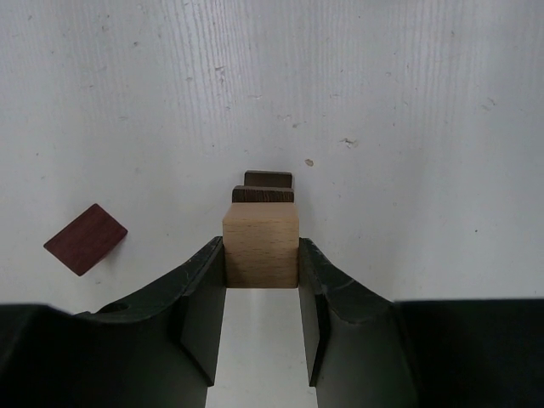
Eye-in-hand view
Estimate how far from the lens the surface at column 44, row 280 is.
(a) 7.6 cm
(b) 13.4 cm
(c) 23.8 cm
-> c
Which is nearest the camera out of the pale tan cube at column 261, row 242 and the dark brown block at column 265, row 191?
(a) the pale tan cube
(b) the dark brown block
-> a
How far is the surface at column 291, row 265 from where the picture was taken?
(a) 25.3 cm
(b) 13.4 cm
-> b
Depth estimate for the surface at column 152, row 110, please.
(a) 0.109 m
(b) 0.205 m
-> b
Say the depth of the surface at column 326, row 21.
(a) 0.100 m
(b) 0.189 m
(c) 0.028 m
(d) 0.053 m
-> b
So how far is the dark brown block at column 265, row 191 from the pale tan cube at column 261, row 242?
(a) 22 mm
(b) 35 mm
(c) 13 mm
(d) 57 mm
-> b
